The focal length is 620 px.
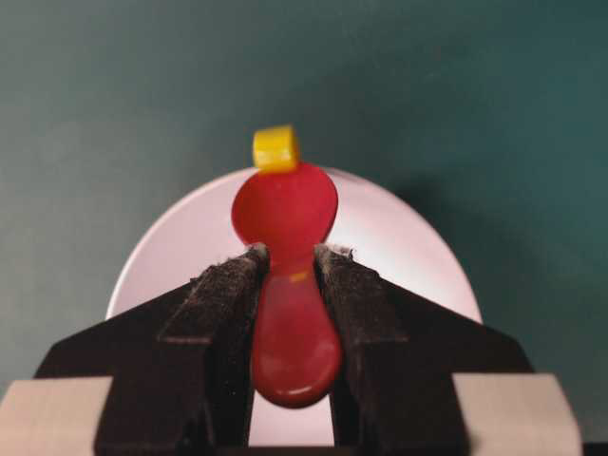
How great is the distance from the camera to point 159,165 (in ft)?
1.07

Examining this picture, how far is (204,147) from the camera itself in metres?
0.32

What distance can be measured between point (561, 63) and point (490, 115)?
0.04 meters

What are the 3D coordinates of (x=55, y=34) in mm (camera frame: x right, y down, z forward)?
(-135, -111, 340)

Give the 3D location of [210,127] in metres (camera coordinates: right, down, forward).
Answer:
(-0.047, -0.057, 0.322)

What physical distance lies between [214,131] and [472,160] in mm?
132

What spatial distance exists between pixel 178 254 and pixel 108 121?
0.11 metres

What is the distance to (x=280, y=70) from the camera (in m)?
0.32

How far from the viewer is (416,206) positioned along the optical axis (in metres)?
0.30

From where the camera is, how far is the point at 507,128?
11.79 inches

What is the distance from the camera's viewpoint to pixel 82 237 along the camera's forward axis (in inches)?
13.01

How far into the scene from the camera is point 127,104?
330mm

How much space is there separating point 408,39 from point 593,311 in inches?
6.25

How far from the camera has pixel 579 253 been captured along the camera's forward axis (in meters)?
0.29

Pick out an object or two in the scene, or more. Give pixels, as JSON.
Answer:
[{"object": "block", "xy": [275, 148]}, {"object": "spoon", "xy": [285, 214]}]

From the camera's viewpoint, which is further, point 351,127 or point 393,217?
point 351,127

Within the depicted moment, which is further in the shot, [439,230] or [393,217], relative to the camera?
[439,230]
